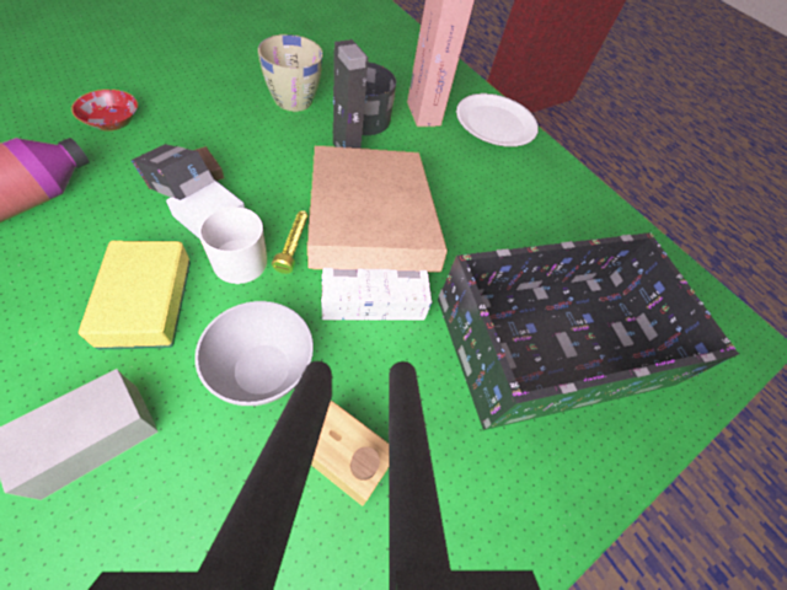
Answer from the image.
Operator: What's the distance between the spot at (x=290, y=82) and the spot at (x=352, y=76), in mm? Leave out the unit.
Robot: 135
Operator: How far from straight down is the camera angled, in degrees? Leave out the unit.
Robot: 33
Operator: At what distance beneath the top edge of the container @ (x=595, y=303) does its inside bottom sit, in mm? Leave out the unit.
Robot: 74
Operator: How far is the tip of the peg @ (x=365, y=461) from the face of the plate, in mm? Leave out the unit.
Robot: 16
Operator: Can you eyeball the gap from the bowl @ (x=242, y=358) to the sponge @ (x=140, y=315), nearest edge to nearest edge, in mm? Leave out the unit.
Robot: 42
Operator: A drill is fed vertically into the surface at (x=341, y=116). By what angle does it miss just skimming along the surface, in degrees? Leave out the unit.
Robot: 0
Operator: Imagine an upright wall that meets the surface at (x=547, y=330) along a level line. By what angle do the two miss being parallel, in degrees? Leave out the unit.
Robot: 90
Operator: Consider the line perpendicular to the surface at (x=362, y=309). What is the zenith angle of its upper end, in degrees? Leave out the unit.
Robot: 90
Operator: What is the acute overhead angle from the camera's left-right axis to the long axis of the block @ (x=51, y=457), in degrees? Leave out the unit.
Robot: 38
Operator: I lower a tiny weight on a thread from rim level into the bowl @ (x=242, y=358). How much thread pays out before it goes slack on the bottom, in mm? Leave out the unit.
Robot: 43
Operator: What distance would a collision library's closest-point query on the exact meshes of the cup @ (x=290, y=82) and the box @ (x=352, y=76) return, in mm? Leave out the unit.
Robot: 70
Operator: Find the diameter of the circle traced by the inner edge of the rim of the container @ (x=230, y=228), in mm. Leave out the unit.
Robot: 56
